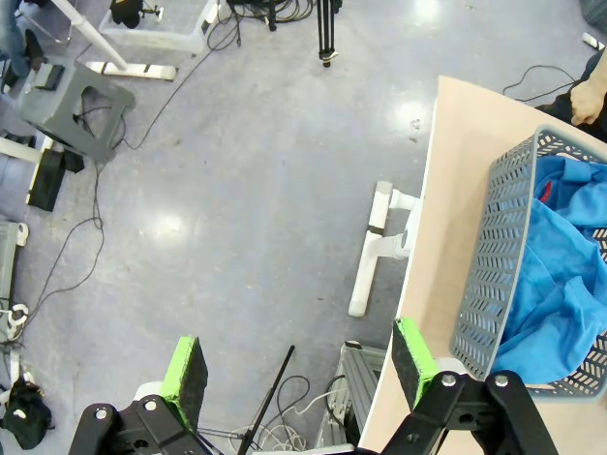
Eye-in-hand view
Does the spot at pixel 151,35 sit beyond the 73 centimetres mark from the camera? yes
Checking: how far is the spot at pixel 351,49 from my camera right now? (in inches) 53.1 inches
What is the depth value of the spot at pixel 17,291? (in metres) 1.337 metres
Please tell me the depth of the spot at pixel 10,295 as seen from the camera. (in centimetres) 132.9 centimetres
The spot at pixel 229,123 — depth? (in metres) 1.344 metres
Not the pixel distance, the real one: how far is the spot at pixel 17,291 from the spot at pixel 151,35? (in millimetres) 1405 millimetres
